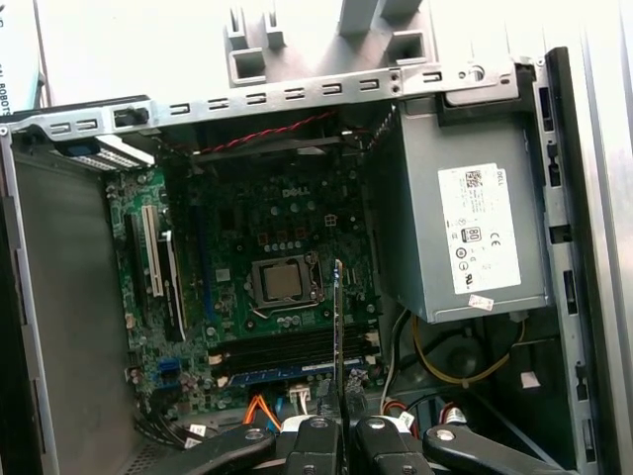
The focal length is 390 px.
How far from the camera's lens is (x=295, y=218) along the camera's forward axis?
1.245 feet

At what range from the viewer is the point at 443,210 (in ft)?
0.797

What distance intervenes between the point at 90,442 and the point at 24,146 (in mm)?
226

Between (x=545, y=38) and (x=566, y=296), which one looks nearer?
(x=566, y=296)

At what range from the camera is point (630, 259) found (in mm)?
403

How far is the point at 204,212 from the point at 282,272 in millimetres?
95

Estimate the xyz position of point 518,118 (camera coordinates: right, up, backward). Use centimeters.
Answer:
(12.7, 7.8, -24.2)

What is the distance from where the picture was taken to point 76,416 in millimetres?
290

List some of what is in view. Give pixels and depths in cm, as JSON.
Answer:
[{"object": "green motherboard", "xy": [247, 227], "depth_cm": 37.9}, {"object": "grey power supply", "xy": [465, 237], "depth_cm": 24.3}]

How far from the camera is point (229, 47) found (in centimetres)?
38.6

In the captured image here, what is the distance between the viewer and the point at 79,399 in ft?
0.973

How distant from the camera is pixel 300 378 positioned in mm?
370

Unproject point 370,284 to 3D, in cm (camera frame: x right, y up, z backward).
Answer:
(5.4, -4.1, -38.3)

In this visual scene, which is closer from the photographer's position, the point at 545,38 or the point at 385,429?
the point at 385,429

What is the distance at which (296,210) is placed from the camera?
1.229 feet

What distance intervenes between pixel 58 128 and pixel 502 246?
273mm

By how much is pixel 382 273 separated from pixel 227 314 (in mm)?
154

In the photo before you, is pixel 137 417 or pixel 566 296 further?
pixel 137 417
